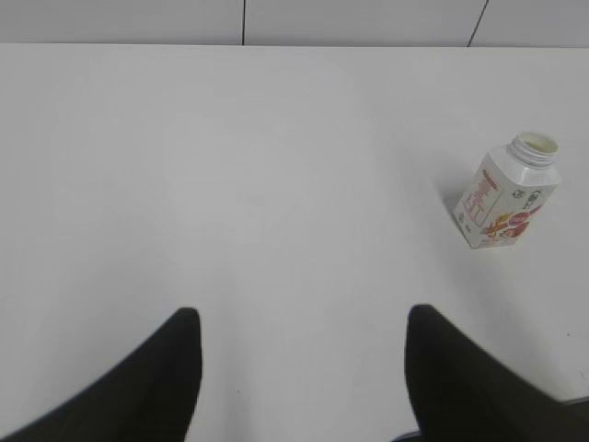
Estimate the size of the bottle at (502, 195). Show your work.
Physical size ≈ 12.5 cm
Opposite edges: (469, 244), (545, 136)
Size in the image = √((545 − 469)² + (244 − 136)²) = 132 px
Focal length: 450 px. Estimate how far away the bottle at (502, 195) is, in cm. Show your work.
Depth = focal length × physical size / size in the image = 450 × 12.5 / 132 = 42.6 cm
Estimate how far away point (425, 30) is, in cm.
73.0
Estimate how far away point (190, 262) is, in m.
0.416
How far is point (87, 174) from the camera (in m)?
0.480
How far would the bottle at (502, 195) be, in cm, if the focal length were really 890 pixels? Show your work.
Depth = focal length × physical size / size in the image = 890 × 12.5 / 132 = 84.3 cm
